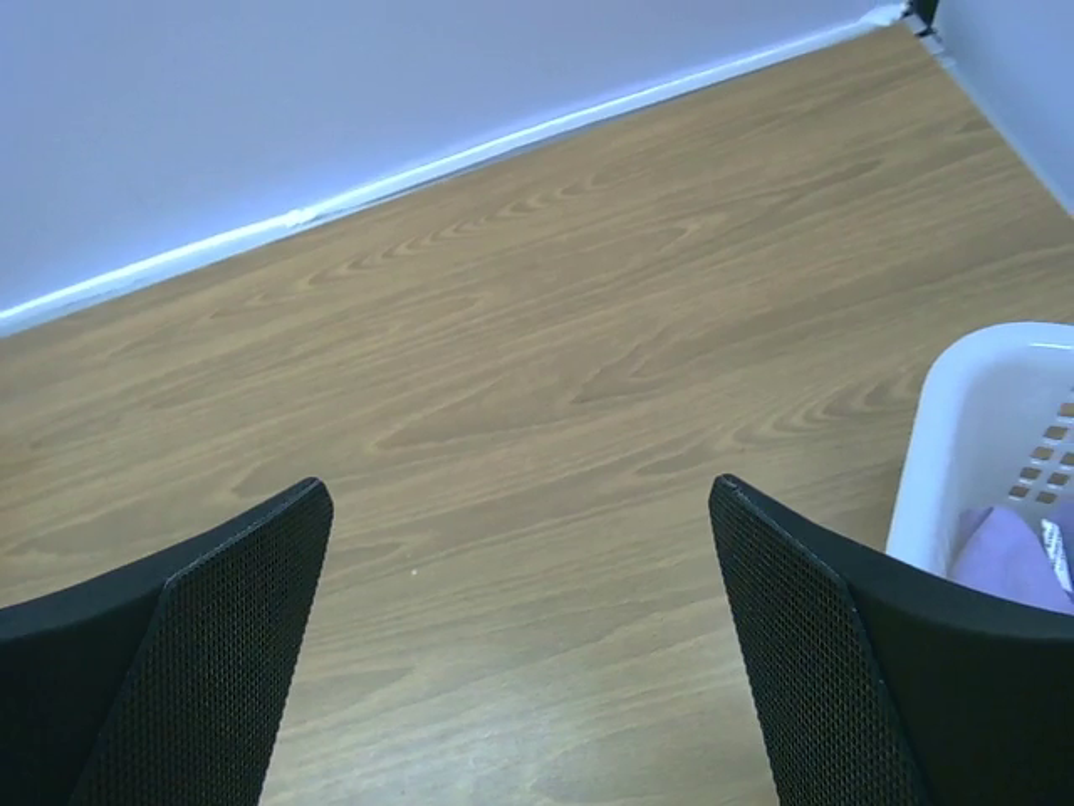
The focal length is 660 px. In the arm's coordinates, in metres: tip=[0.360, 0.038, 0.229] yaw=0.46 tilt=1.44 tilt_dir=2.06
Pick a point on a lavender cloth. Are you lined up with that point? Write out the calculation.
Lavender cloth: at (1001, 563)
Going straight down, the gripper lands at: (648, 668)
Gap right in the picture ≈ 0.150 m
Gap up in the picture ≈ 0.021 m
Picture right, in the arm's axes = (cos(yaw), sin(yaw)) = (cos(0.46), sin(0.46)) = (0.896, 0.444)
Picture up, in the arm's axes = (-sin(yaw), cos(yaw)) = (-0.444, 0.896)
Move = gap right * picture right + gap up * picture up = 0.150 * (0.896, 0.444) + 0.021 * (-0.444, 0.896) = (0.125, 0.085) m
New position = tip + move = (0.360, 0.038) + (0.125, 0.085) = (0.485, 0.123) m
Distance to move = sqrt(0.125^2 + 0.085^2) = 0.151 m
Lined up (within 0.02 m)? 0.151 >= 0.02, so no
